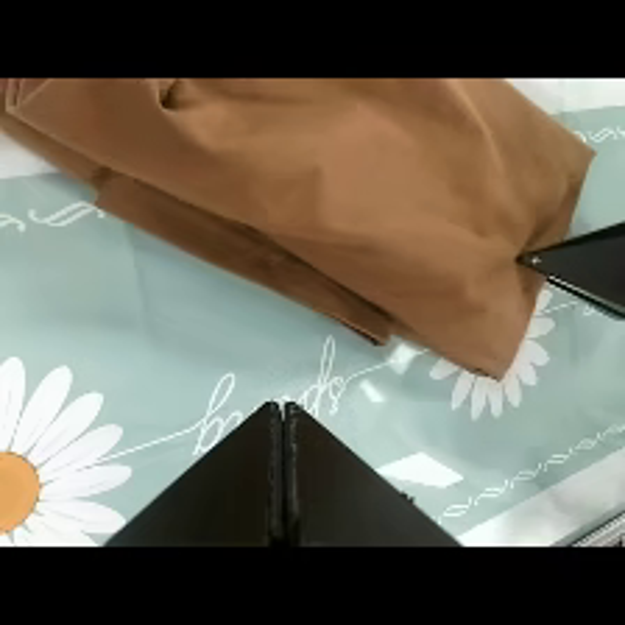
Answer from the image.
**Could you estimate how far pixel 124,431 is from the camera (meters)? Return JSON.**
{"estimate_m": 0.315}

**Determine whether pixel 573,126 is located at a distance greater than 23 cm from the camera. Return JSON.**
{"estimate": true}

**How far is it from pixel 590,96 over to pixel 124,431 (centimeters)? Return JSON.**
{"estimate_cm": 38.4}

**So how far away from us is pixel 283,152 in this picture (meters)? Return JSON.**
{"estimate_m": 0.334}

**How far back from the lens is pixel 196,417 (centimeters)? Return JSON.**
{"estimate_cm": 33.3}

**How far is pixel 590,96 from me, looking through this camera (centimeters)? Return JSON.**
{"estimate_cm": 46.5}

